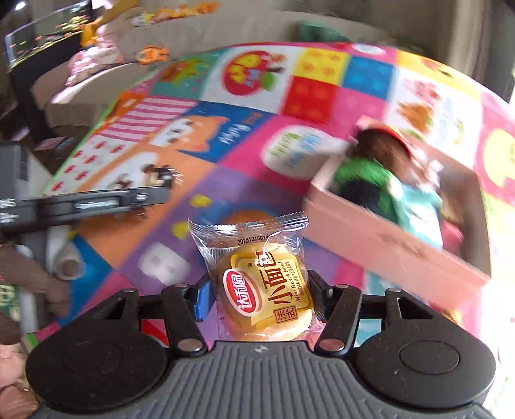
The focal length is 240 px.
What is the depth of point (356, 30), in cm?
73.0
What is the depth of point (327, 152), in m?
0.355
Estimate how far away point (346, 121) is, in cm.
40.4
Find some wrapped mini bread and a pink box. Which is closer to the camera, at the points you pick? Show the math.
Wrapped mini bread: at (265, 290), depth ~ 11.2 cm
Pink box: at (399, 242), depth ~ 17.8 cm
Depths: 11.2 < 17.8
Closer: wrapped mini bread
